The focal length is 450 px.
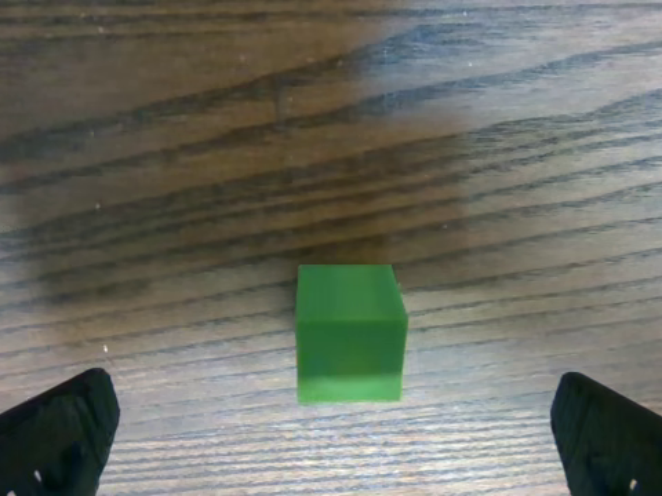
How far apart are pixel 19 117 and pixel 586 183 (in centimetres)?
14.1

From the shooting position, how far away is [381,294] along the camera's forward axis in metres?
0.113

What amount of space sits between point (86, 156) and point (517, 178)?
108 mm

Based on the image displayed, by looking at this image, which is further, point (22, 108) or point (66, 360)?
point (66, 360)

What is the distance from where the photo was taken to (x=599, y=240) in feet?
0.410

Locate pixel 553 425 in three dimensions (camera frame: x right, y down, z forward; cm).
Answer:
(4.9, 3.9, 9.7)

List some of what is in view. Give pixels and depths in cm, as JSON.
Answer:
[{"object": "green cube", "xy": [350, 335], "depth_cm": 10.4}]

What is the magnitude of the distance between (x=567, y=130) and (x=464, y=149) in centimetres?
2.6

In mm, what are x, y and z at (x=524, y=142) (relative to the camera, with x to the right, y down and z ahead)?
(48, -26, 112)

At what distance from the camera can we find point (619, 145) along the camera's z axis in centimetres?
11.3

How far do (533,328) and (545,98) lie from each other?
68mm

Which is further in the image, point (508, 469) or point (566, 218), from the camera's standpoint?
point (508, 469)

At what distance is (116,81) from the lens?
103mm

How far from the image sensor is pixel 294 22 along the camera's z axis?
3.91 inches

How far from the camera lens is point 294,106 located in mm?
107

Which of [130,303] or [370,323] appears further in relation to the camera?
[130,303]

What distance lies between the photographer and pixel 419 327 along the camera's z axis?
0.443 feet

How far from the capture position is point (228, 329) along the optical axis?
134mm
